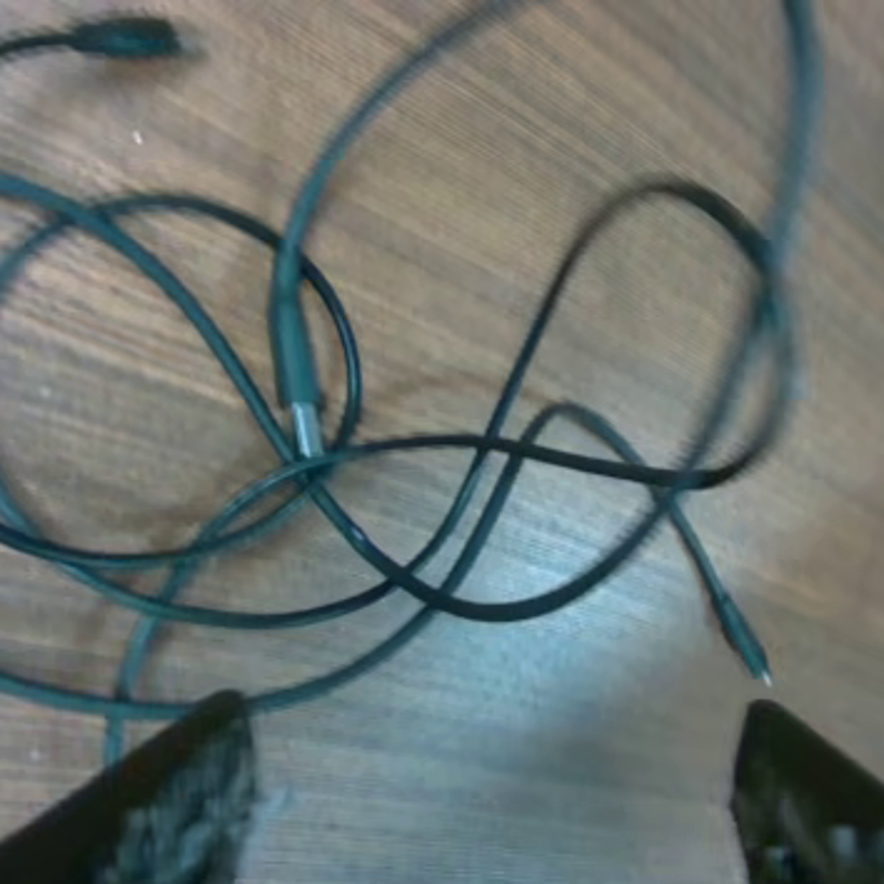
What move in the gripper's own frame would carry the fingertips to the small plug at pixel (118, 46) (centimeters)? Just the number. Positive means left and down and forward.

[+8.5, -7.5, +12.8]

